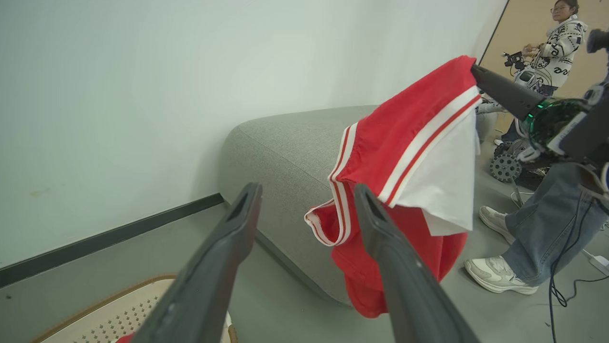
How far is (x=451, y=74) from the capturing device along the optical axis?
0.686ft

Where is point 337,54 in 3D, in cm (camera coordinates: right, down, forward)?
(12.5, -44.9, 89.8)

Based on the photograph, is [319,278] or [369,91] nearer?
[319,278]

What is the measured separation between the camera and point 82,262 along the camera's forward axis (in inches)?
20.72

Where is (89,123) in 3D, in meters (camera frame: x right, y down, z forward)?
(-0.436, -0.097, 0.455)

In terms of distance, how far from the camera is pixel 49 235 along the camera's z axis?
1.573 ft

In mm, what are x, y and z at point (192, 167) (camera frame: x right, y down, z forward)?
(-330, -12, 677)

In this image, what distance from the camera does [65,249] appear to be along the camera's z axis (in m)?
0.509

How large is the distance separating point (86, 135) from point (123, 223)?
0.834ft

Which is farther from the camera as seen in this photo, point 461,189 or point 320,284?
point 320,284

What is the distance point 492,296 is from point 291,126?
2.804ft

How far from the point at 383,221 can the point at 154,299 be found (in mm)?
503

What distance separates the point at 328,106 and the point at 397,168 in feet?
2.860

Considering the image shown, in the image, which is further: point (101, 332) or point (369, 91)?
point (369, 91)

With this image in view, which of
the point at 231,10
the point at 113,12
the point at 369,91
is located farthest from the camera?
the point at 369,91

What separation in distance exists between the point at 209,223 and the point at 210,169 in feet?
0.568

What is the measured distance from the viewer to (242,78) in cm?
66.0

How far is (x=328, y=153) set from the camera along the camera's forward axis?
21.31 inches

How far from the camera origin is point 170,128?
58.0cm

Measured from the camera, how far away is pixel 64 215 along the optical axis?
1.595ft

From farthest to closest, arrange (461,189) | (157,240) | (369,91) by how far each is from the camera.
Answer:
(369,91)
(157,240)
(461,189)

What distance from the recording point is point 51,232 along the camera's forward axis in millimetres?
479

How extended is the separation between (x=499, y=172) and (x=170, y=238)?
7.223 ft
